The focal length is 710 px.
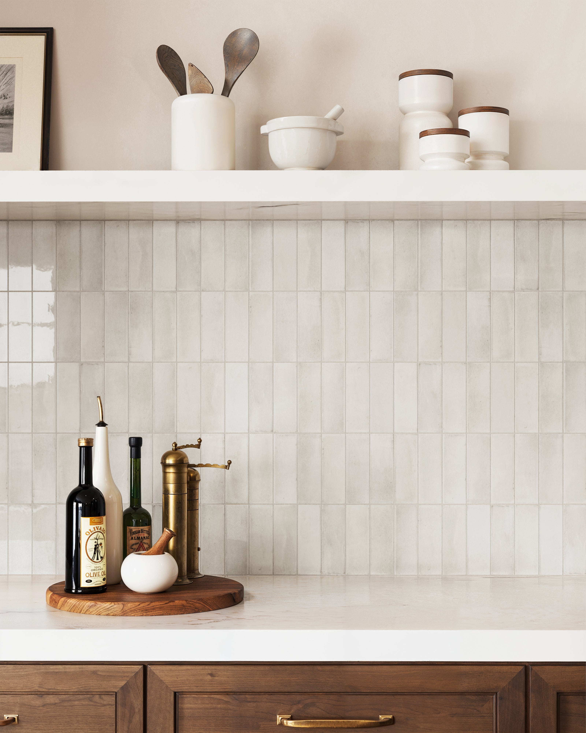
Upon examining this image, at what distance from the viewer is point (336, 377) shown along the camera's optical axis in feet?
6.06

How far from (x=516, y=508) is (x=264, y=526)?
0.65 m

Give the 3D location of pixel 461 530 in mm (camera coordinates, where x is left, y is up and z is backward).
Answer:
(-432, -420, -1829)

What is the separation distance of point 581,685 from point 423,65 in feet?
4.78

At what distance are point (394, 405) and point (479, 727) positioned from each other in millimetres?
769

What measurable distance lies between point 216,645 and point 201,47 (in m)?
1.42

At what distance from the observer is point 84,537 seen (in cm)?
152

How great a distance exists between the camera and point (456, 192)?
155cm

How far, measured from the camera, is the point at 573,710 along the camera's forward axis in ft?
4.40

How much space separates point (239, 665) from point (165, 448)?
0.65 meters

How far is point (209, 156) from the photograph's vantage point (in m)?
1.59

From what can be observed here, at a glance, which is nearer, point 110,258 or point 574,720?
point 574,720

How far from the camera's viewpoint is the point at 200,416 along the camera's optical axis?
1.84 m

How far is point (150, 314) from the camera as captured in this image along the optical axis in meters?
1.85

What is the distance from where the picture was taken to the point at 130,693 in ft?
4.42

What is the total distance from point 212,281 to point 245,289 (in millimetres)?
89

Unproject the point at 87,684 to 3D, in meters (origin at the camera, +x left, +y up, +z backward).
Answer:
(0.39, -0.60, -1.34)

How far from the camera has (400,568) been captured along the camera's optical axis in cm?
183

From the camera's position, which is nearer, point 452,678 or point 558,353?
point 452,678

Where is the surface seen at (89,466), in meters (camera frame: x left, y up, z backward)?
(0.44, -0.22, -1.55)
